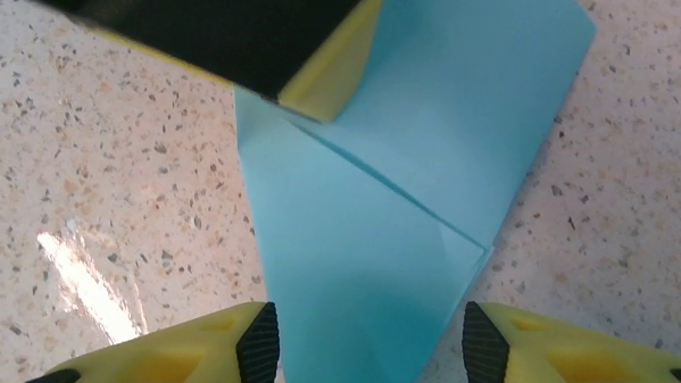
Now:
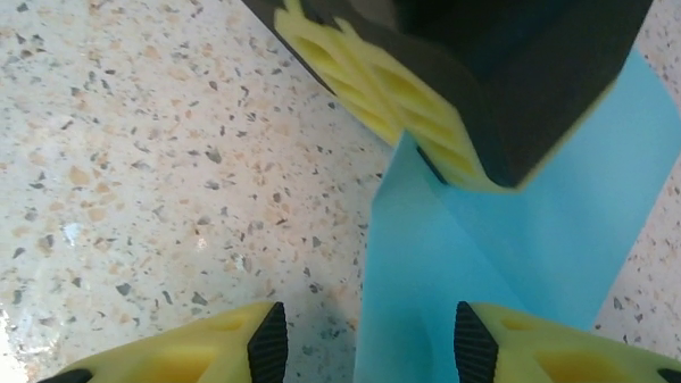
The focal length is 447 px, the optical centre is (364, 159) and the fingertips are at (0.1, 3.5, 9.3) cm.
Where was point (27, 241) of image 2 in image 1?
[46, 237]
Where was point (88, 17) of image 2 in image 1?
[58, 76]
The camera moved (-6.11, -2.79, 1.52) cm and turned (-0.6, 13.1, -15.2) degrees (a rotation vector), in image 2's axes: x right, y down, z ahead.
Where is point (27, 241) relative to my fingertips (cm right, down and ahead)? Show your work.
Same point in image 1: (46, 237)
Lens distortion: small
Without the rotation = (46, 237) rotated by (0.6, -13.1, 15.2) degrees = (-153, 128)
Disparity in x = -153 - 27 = -180 px
Pixels from centre = -153 - 364 = -517 px
Depth = (focal length * move right - pixels from centre * move ahead) / disparity = (447 * (-6.11) - (-517) * 1.52) / (-180) = (-2731.17 - (-785.84)) / (-180) = -1945.33 / (-180) = 10.8 cm
Right of the camera ~ -8.3 cm
Down from the camera ~ 2.0 cm
From the fingertips = (right, down, depth) - fingertips = (-8.3, 2.0, 10.8) - (0.1, 3.5, 9.3) = (-8.4, -1.5, 1.5) cm
Would the fingertips close on that exact spot? no
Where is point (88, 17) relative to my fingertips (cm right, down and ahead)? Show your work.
Same point in image 1: (58, 76)
Lens distortion: small
Without the rotation = (58, 76) rotated by (0.6, -13.1, 15.2) degrees = (-80, -56)
Disparity in x = -80 - 88 = -168 px
Pixels from centre = -80 - 364 = -444 px
Depth = (focal length * move right - pixels from centre * move ahead) / disparity = (447 * (-6.11) - (-444) * 1.52) / (-168) = (-2731.17 - (-674.88)) / (-168) = -2056.29 / (-168) = 12.2 cm
Right of the camera = (x - centre x) * depth / focal length = (88 - 364) * 12.2 / 447 = -7.5 cm
Down from the camera = (y - centre y) * depth / focal length = (17 - 159) * 12.2 / 447 = -3.9 cm
From the fingertips = (right, down, depth) - fingertips = (-7.5, -3.9, 12.2) - (0.1, 3.5, 9.3) = (-7.6, -7.4, 2.9) cm
Would the fingertips close on that exact spot? no
